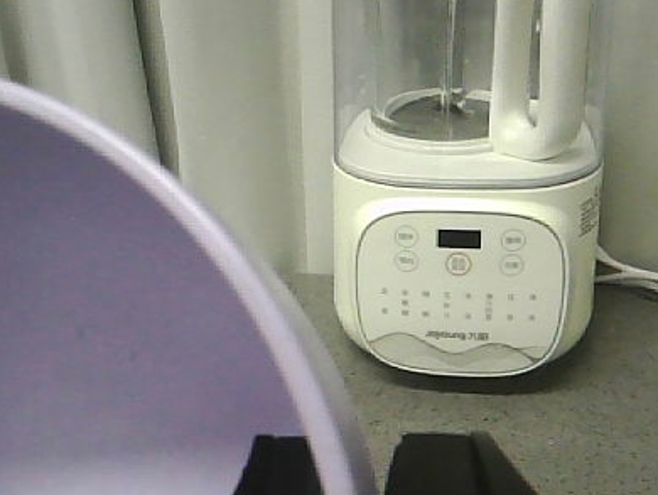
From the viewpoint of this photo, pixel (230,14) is 72.9 centimeters away.
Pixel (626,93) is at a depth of 69.1 centimeters.
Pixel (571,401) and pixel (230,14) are 42.8 centimeters apart.
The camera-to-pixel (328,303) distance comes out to 75.8 centimeters.
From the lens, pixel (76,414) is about 16.3 centimeters away.
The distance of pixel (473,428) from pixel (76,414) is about 45.5 centimeters.
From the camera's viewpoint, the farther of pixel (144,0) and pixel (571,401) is pixel (144,0).
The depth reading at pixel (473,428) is 58.2 centimeters.
